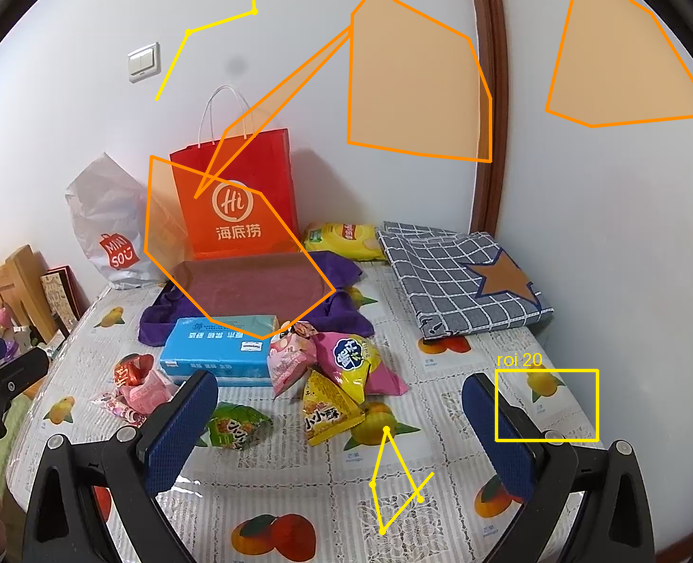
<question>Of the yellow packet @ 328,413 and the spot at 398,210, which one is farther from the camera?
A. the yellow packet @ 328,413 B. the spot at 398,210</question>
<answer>B</answer>
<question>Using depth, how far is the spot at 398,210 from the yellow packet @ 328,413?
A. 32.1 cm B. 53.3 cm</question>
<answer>B</answer>
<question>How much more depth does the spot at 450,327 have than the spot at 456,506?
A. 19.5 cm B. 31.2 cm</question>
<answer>A</answer>
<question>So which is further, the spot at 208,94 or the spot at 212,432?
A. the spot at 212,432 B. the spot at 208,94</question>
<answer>B</answer>
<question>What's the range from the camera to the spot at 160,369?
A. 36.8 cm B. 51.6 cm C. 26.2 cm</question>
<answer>A</answer>
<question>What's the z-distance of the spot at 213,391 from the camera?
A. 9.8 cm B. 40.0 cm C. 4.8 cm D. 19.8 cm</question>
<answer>A</answer>
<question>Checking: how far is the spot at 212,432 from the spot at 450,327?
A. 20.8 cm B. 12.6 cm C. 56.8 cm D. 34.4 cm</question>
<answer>D</answer>
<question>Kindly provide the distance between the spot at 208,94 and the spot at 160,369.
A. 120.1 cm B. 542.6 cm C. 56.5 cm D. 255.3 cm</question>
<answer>C</answer>
